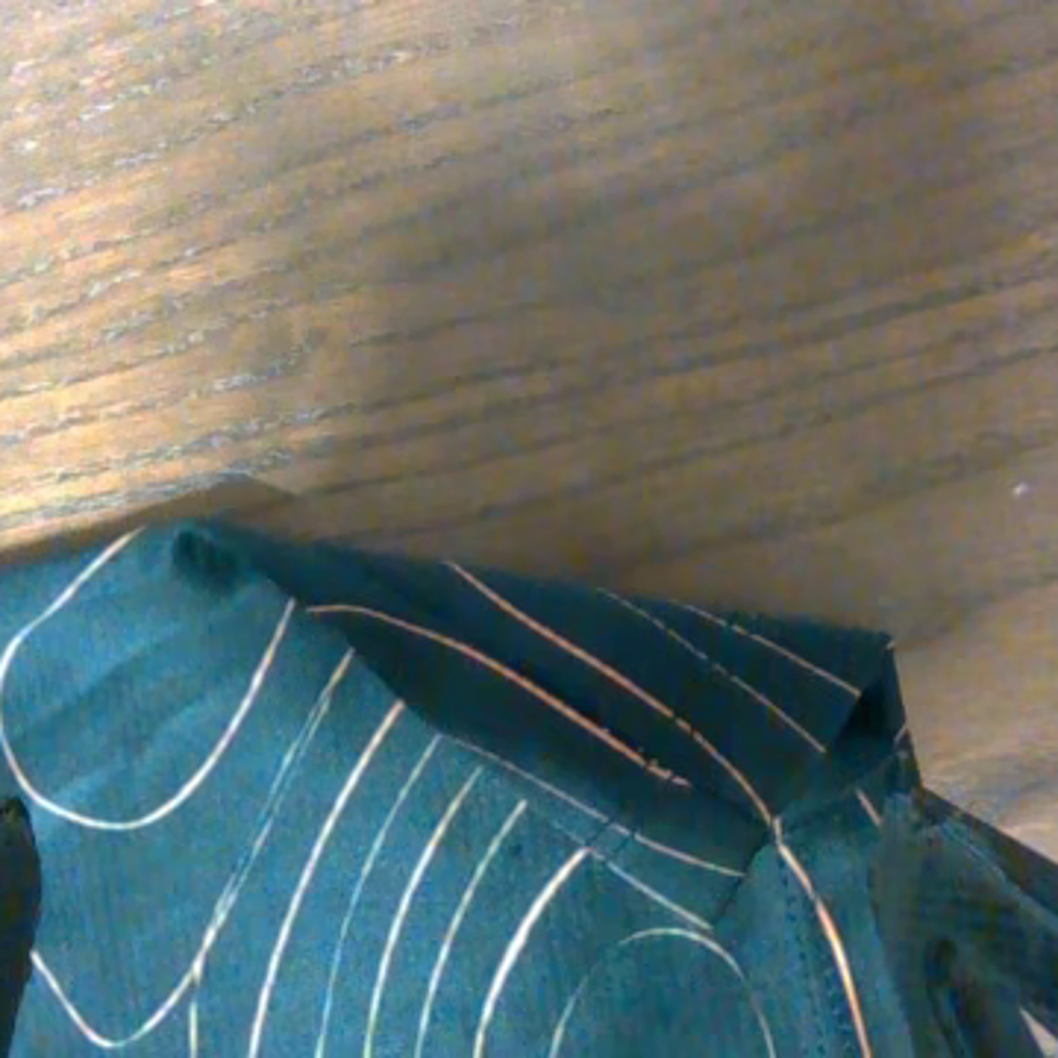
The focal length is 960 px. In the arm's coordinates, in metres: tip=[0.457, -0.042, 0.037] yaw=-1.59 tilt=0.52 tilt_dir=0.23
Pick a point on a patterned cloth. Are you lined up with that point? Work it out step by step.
Patterned cloth: pixel (459, 806)
Where the gripper would land: (490, 787)
Gap right in the image ≈ -0.005 m
Gap up in the image ≈ -0.002 m
Image right, in the arm's axes = (cos(yaw), sin(yaw)) = (cos(-1.59), sin(-1.59)) = (-0.019, -1.000)
Image up, in the arm's axes = (-sin(yaw), cos(yaw)) = (1.000, -0.019)
Move = gap right × image right + gap up × image up = -0.005 × (-0.019, -1.000) + (-0.002) × (1.000, -0.019) = (-0.002, 0.005) m
Goal = tip + move = (0.457, -0.042) + (-0.002, 0.005) = (0.455, -0.037) m
Length of the move = √((-0.002)² + 0.005²) = 0.005 m
Lined up (within 0.02 m)? 0.005 < 0.02, so yes
